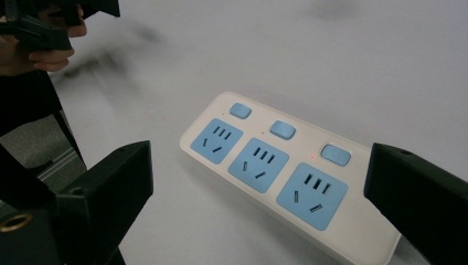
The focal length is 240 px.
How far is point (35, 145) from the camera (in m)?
1.478
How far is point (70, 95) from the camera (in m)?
0.354
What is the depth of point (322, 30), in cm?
27.3
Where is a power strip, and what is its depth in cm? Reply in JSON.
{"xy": [276, 166], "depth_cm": 16.7}
